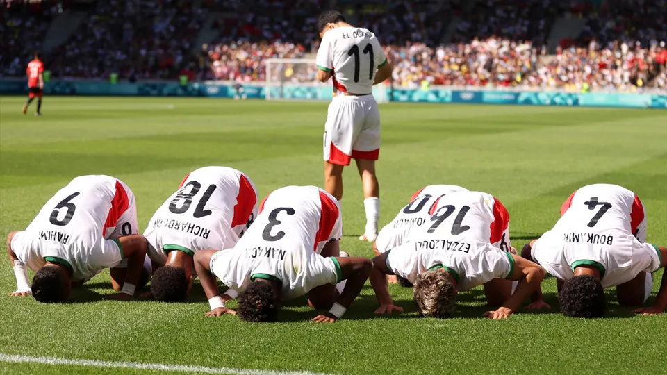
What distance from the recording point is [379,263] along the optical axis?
614 cm

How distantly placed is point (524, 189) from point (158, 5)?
51.0 meters

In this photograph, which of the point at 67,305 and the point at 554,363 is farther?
the point at 67,305

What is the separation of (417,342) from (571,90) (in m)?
42.8

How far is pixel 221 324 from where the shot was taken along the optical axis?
18.7 ft

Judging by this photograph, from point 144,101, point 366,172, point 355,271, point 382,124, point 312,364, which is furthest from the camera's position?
point 144,101

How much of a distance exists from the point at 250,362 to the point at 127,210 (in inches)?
100

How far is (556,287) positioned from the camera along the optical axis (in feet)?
23.5

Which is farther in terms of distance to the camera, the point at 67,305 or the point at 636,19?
the point at 636,19

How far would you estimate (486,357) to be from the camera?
5035 mm

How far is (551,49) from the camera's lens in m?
50.1

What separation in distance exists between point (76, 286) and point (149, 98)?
42.5 metres

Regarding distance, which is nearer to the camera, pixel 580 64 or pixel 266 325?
pixel 266 325

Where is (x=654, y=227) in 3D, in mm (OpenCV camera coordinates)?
(3651, 455, 10094)

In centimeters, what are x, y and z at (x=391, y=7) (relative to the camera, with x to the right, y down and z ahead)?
(369, -1143, 5644)

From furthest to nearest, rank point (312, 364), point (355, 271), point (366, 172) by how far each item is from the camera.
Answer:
point (366, 172) > point (355, 271) > point (312, 364)

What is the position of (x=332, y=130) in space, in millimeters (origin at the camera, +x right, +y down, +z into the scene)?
(-11, -596, 9219)

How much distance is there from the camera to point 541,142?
2202 cm

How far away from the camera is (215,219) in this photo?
6539mm

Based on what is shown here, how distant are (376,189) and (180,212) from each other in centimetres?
315

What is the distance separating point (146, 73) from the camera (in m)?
54.7

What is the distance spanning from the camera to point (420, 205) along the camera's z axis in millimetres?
7262

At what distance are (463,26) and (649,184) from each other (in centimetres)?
4066
